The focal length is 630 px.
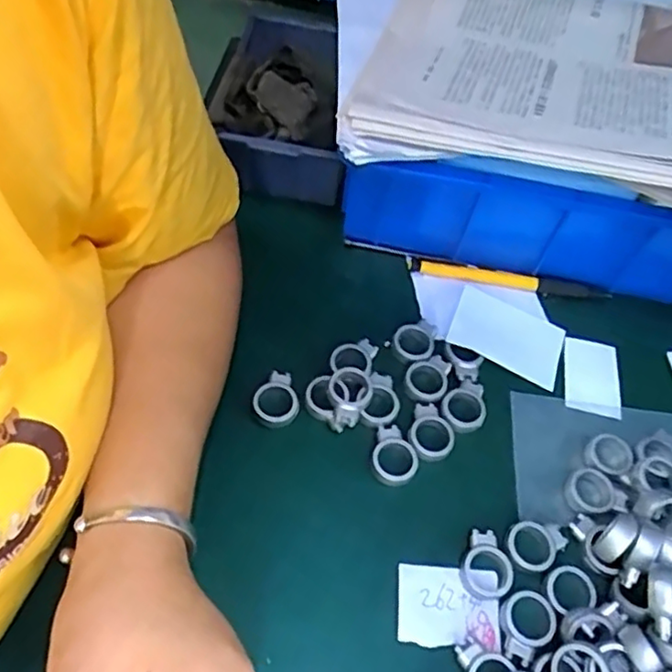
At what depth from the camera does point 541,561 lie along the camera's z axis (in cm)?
33.2

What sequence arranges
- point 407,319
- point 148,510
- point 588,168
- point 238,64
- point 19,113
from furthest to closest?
point 238,64 → point 407,319 → point 588,168 → point 148,510 → point 19,113

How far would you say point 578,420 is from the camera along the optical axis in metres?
0.386

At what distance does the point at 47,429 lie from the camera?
0.230 m

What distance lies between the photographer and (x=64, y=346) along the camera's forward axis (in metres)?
0.226

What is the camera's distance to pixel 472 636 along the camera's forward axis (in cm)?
31.1

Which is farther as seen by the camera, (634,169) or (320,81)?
(320,81)

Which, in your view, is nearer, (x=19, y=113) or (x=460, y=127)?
(x=19, y=113)

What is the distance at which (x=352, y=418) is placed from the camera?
35.5cm

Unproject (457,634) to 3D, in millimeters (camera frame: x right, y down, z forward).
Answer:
(60, 149, 311)

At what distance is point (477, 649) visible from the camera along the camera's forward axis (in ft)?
0.993

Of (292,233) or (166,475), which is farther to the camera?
(292,233)

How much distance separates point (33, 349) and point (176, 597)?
0.101 metres

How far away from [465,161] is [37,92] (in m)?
0.242

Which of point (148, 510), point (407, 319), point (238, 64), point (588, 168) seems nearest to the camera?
point (148, 510)

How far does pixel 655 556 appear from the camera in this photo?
31.0 centimetres

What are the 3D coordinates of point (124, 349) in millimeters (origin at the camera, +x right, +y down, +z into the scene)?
(-96, 6, 284)

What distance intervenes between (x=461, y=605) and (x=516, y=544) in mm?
44

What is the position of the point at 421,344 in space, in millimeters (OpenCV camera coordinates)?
(55, 6, 405)

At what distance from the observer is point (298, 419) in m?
0.369

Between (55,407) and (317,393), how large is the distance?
0.165m

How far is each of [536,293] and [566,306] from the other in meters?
0.022

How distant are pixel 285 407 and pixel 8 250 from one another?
199 mm
